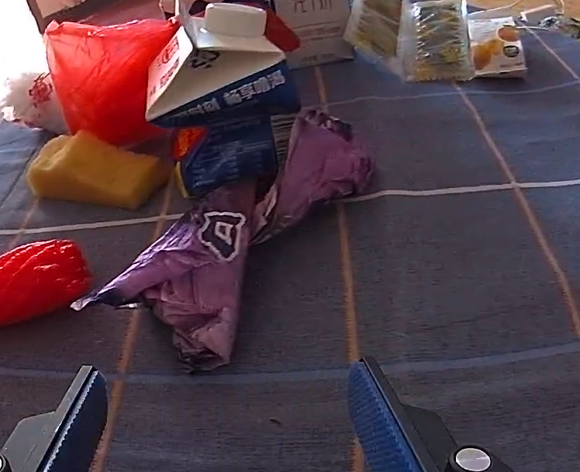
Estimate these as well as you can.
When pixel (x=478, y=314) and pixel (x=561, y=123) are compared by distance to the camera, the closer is pixel (x=478, y=314).
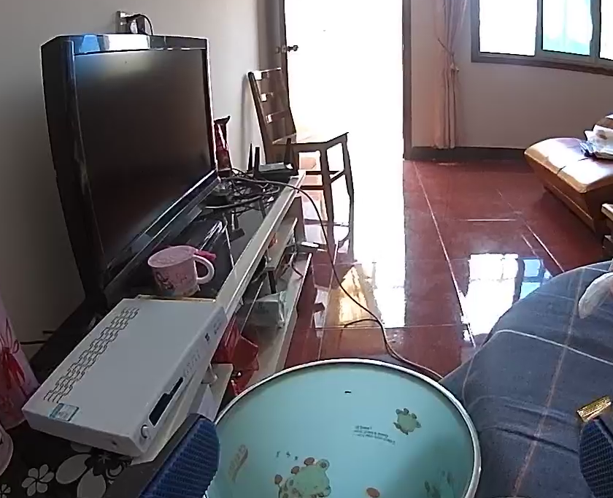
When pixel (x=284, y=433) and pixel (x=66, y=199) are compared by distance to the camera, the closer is pixel (x=284, y=433).
